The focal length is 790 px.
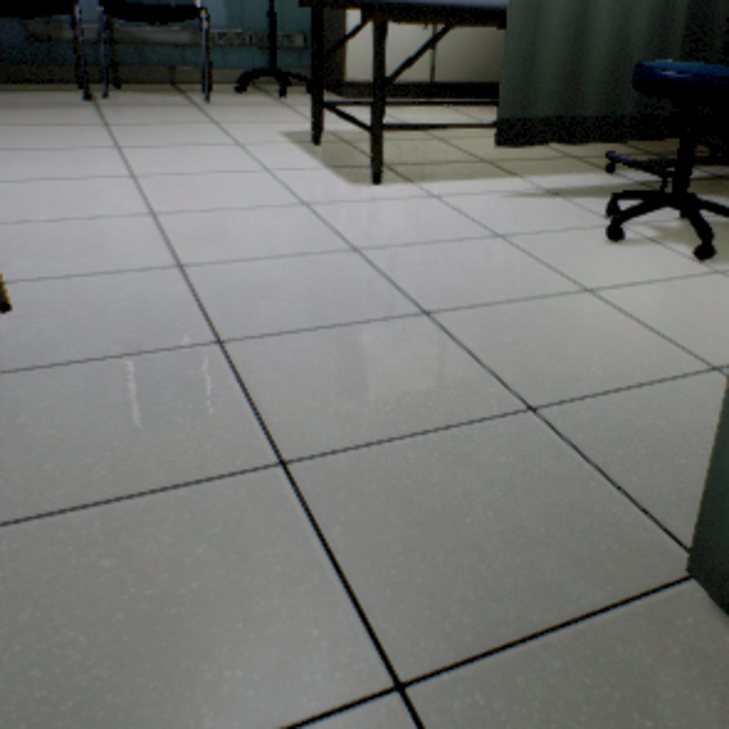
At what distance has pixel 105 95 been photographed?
448 cm

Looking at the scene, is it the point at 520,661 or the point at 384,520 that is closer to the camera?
the point at 520,661

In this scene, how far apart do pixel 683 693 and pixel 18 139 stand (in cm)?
342

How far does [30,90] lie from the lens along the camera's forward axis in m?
4.63

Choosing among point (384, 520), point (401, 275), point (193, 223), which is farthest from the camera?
point (193, 223)

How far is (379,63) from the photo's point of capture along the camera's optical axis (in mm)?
2865

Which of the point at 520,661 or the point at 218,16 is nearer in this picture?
the point at 520,661

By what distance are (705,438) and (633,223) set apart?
1460 millimetres

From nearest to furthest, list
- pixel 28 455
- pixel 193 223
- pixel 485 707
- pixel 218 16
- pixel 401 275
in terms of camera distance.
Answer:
1. pixel 485 707
2. pixel 28 455
3. pixel 401 275
4. pixel 193 223
5. pixel 218 16

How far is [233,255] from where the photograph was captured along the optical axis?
2312 millimetres

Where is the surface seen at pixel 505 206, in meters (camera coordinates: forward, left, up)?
(2.87, -0.54, 0.60)

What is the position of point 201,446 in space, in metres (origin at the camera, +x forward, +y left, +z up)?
(1.45, 0.27, -0.13)

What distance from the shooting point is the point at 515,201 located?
2.94 metres

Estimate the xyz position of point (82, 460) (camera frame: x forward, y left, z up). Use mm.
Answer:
(1412, 450, -150)

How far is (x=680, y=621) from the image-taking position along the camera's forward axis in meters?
1.06

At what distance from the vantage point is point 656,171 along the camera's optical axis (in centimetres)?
309

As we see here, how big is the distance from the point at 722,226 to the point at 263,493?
2.17 m

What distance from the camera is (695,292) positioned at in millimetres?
2135

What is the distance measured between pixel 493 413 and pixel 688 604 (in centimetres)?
55

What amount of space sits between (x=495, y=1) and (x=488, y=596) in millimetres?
2502

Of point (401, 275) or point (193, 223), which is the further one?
point (193, 223)

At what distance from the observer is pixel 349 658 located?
1.03 m

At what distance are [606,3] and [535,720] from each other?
8.83 feet
